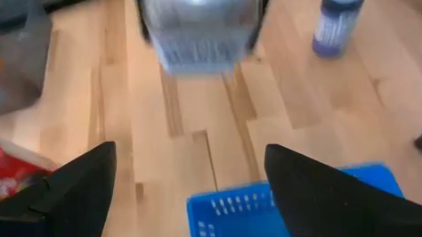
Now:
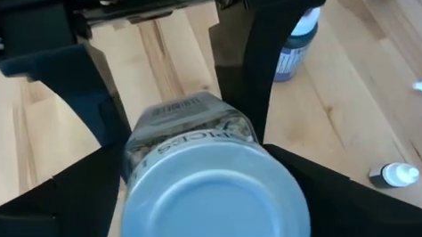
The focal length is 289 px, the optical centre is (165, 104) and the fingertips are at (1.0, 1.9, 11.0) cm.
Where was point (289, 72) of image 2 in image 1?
[338, 46]
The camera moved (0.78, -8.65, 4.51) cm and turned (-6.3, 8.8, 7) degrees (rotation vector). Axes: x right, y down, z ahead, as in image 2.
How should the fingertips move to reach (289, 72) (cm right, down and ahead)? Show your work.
Match in image 1: (338, 46)
Lens distortion: small
Without the rotation = (338, 46) rotated by (6.3, -8.8, -7) degrees = (277, 0)
Shift in y = 0 - 72 = -72 px
Pixels from centre = 0 - 104 = -104 px
Depth = (focal length * move down - pixels from centre * move ahead) / shift = (289 * (-8.65) - (-104) * 4.51) / (-72) = (-2499.85 - (-469.04)) / (-72) = -2030.81 / (-72) = 28.2 cm
Right of the camera = (x - centre x) * depth / focal length = (289 - 165) * 28.2 / 289 = 12.1 cm
Down from the camera = (y - centre y) * depth / focal length = (72 - 104) * 28.2 / 289 = -3.1 cm
From the fingertips = (right, down, depth) - fingertips = (12.1, -3.1, 28.2) - (1.0, 1.9, 11.0) = (11.1, -5.0, 17.2) cm
Would the fingertips close on that exact spot? no
